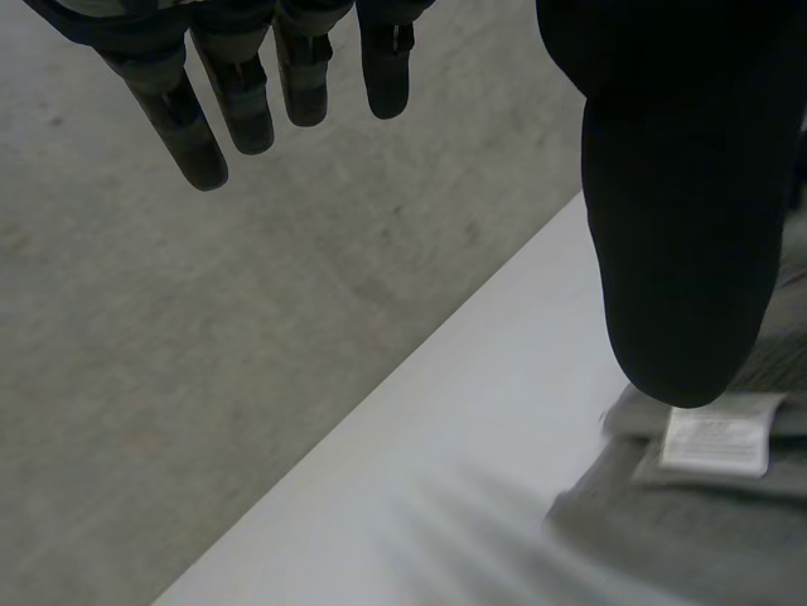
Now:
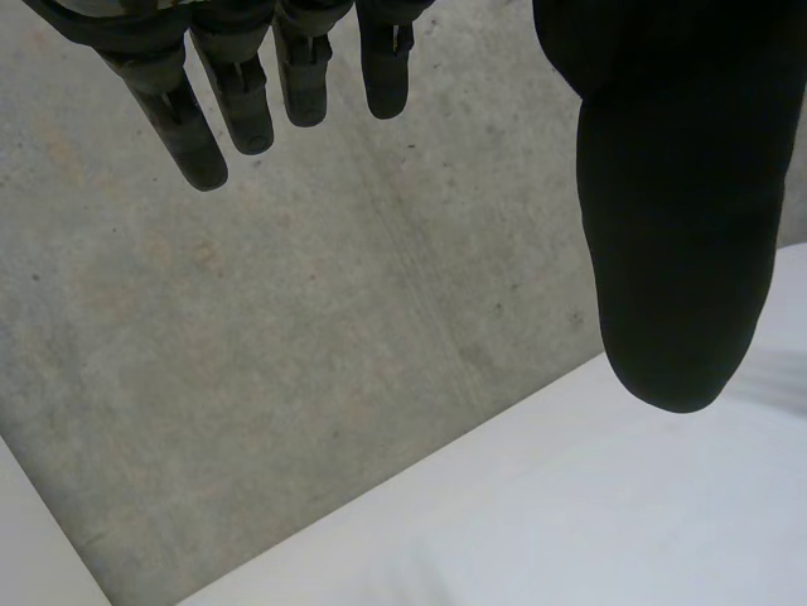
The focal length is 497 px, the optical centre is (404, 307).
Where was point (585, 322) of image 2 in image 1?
[482, 233]
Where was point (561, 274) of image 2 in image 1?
[444, 187]
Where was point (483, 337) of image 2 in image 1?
[377, 271]
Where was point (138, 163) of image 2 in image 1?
out of view
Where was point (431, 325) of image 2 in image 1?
[316, 268]
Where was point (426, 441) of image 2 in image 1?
[343, 398]
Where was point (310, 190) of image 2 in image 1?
[133, 142]
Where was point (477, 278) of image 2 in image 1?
[354, 208]
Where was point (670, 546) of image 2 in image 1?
[601, 390]
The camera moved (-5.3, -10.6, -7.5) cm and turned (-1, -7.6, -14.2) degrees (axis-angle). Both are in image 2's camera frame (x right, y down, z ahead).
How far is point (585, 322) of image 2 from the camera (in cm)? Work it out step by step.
In image 1: (482, 233)
Lens distortion: small
Corrected for the turn = (482, 233) rotated by (1, 7.6, 14.2) degrees = (569, 252)
Parallax in y = 252 − 322 = -70 px
Pixels from centre = 252 − 307 = -55 px
Depth = (focal length × move down − pixels from centre × move ahead) / parallax = (497 × (-10.6) − (-55) × (-7.5)) / (-70) = (-5268.2 − 412.5) / (-70) = -5680.7 / (-70) = 81.2 cm
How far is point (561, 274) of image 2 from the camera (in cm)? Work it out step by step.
In image 1: (444, 187)
Lens distortion: small
Corrected for the turn = (444, 187) rotated by (1, 7.6, 14.2) degrees = (542, 197)
Parallax in y = 197 − 274 = -77 px
Pixels from centre = 197 − 307 = -110 px
Depth = (focal length × move down − pixels from centre × move ahead) / parallax = (497 × (-10.6) − (-110) × (-7.5)) / (-77) = (-5268.2 − 825) / (-77) = -6093.2 / (-77) = 79.1 cm
